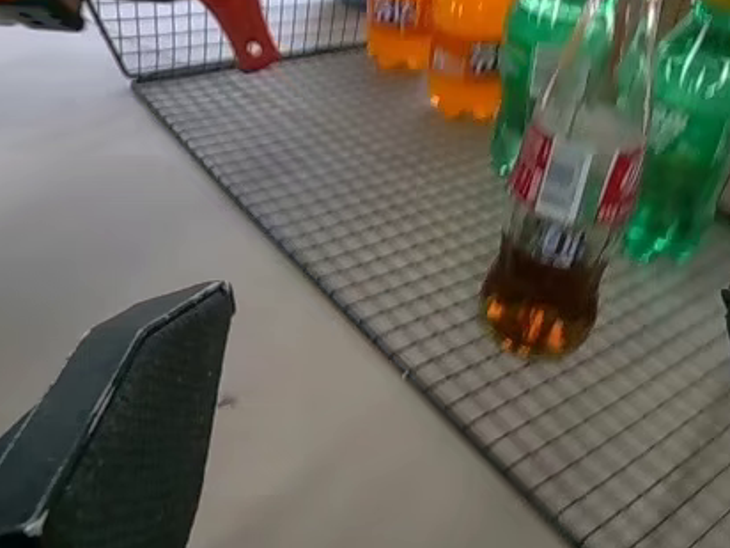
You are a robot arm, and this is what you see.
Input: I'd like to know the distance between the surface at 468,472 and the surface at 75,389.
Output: 22.0 cm
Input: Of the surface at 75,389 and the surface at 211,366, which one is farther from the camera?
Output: the surface at 211,366
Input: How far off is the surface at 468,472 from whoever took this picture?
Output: 27.0 cm
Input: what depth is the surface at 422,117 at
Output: 49.0 cm
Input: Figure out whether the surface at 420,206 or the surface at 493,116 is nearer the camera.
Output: the surface at 420,206
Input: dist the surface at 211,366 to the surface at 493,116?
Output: 41.8 cm
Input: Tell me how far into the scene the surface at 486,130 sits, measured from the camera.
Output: 48.0 cm
